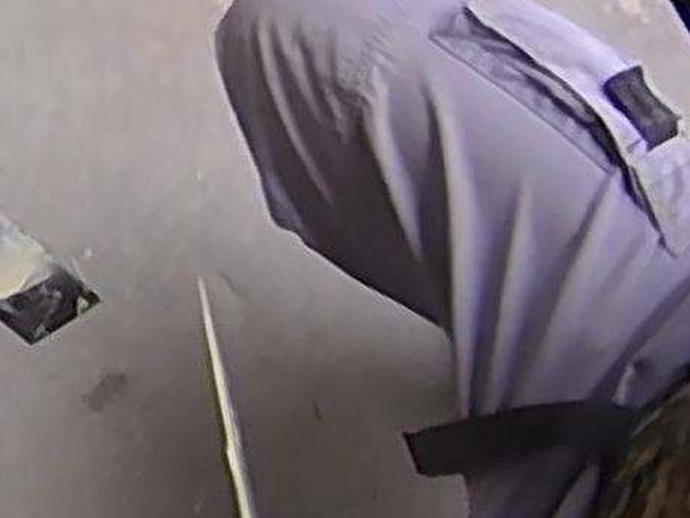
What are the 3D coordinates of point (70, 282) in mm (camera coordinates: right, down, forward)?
(-245, 21, 1041)

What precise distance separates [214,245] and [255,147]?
338mm

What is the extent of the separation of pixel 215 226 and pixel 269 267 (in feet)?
0.20

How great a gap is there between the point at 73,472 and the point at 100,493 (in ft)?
0.10

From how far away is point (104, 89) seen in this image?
1102mm

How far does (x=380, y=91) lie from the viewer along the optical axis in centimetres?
67.3

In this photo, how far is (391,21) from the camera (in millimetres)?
676

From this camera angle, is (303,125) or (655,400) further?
(303,125)

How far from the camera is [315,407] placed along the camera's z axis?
39.29 inches

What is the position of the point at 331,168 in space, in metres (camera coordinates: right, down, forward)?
(-0.008, -0.054, 0.708)

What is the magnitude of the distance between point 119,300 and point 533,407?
48.8cm

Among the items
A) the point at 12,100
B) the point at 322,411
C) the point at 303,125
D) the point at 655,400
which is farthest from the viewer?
the point at 12,100

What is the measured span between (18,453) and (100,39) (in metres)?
0.40

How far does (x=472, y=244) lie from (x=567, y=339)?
0.249 ft

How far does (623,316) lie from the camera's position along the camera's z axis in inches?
25.74

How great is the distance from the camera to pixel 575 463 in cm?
63.0

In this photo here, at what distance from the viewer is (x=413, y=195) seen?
0.68m

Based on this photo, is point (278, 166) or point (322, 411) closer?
point (278, 166)

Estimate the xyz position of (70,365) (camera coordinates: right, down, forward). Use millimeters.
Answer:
(-241, 94, 1021)

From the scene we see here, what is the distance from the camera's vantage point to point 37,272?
40.92 inches

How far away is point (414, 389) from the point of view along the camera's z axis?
1016 mm

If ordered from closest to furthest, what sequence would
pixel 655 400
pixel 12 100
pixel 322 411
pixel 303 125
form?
pixel 655 400
pixel 303 125
pixel 322 411
pixel 12 100

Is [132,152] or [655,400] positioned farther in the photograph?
[132,152]
